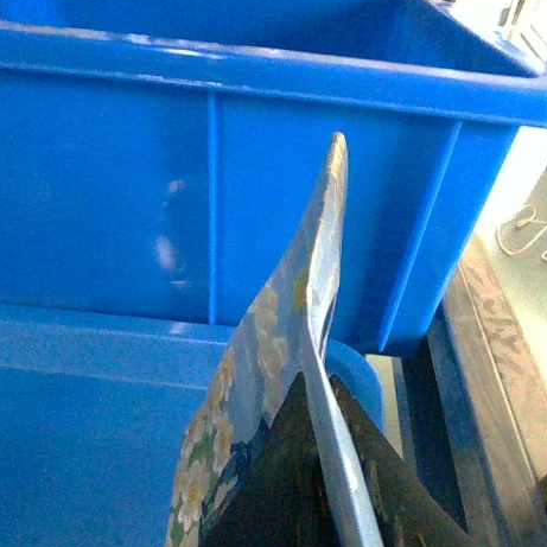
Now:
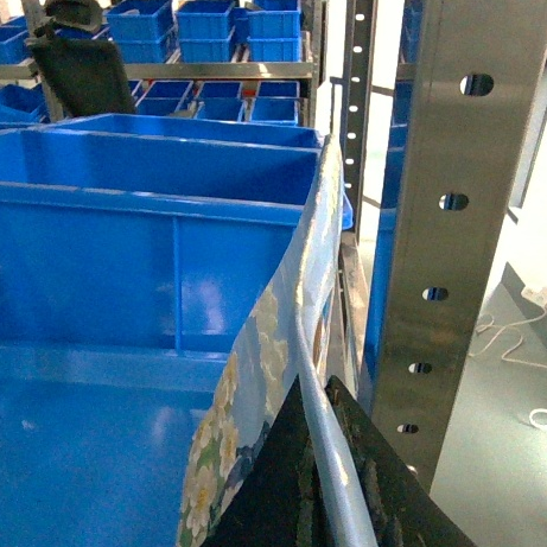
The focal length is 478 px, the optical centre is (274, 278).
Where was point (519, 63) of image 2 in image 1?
out of view
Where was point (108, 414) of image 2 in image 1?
[103, 432]
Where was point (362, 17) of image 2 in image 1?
out of view
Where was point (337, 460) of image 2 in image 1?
on the gripper
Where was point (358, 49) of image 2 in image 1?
out of view
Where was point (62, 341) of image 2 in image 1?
[21, 299]
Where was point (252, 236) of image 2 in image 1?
[365, 132]
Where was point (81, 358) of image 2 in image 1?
[53, 331]
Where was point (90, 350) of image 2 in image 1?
[68, 318]
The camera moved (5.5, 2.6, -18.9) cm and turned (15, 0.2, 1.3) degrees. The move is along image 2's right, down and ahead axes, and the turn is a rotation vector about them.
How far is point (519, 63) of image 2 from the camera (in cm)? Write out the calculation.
Match in image 1: out of view, so can't triangulate
Estimated depth ≈ 18.1 cm
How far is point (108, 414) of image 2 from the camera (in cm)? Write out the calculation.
Match in image 1: (103, 432)
Lens distortion: small
With the camera's turn undone = (103, 432) rotated by (-15, -0.2, -1.3) degrees = (84, 592)
Shift in y = 592 − 414 = 178 px
Pixels from centre = 592 − 278 = 314 px
Depth = (focal length × move down − pixels from centre × move ahead) ÷ shift = (478 × 2.6 − 314 × (-18.9)) ÷ 178 = (1242.8 − (-5934.6)) ÷ 178 = 7177.4 ÷ 178 = 40.3 cm
